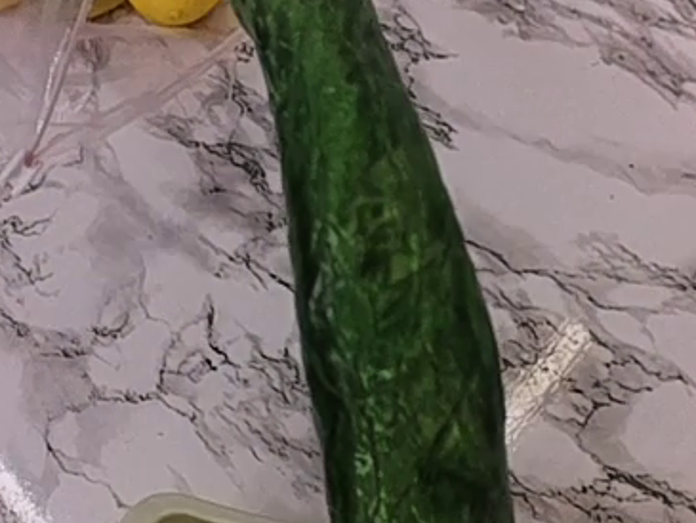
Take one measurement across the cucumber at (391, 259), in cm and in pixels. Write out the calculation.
Real size: about 2.2 cm
Edges: (294, 280), (464, 245)
Size in pixels = sqrt((464 - 294)^2 + (280 - 245)^2) = 174 px
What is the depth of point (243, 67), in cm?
33.3
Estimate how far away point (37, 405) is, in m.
0.264
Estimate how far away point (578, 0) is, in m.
0.346
